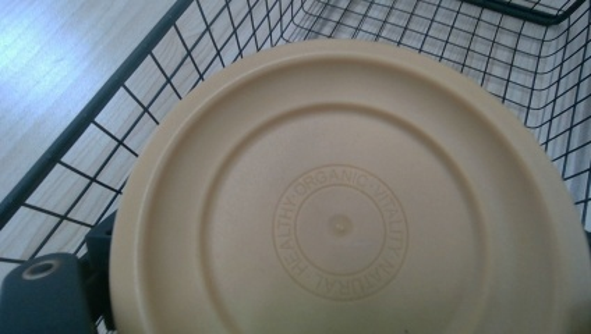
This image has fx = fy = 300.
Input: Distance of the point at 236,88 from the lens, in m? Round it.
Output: 0.06 meters
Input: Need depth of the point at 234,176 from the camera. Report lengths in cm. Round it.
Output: 6 centimeters
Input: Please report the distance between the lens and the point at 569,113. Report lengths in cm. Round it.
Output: 16 centimeters
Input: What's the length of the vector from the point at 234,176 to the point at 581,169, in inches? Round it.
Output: 7 inches
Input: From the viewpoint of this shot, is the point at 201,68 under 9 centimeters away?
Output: no
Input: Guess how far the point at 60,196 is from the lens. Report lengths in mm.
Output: 151 millimeters
